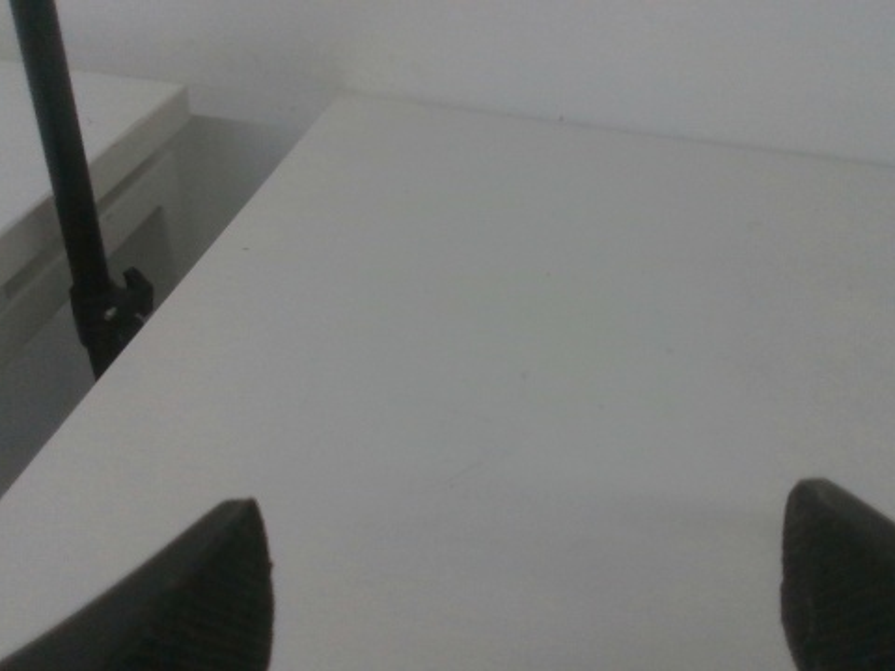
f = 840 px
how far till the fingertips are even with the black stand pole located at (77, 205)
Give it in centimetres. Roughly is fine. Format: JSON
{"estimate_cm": 32}
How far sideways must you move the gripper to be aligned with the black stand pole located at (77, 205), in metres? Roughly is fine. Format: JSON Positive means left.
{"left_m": 0.22}
